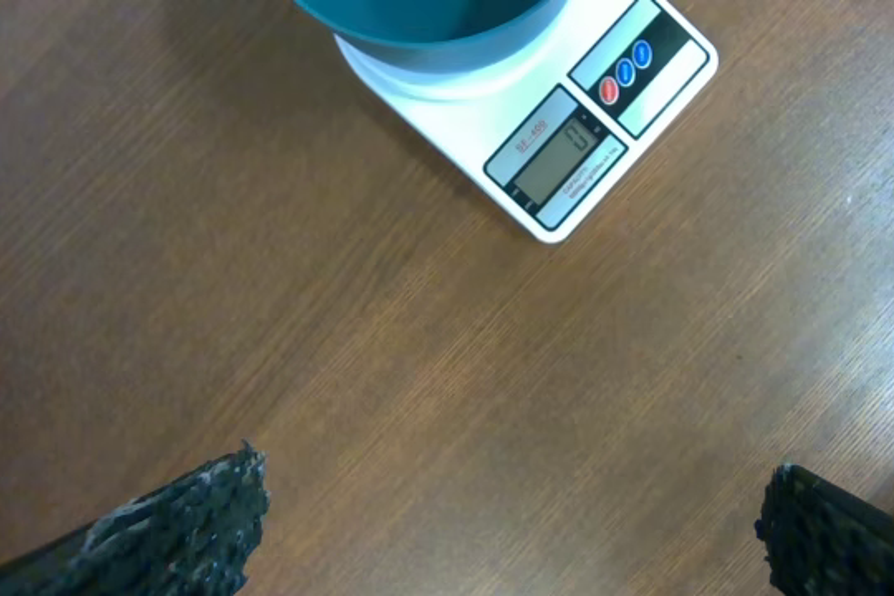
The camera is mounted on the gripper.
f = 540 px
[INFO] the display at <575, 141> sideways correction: right by 1.2 inches
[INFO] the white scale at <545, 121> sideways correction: right by 0.5 inches
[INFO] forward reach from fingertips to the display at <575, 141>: 9.8 inches
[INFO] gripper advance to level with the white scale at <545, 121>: 9.9 inches
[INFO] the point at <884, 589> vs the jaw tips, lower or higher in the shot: lower
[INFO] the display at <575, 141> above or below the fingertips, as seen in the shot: above
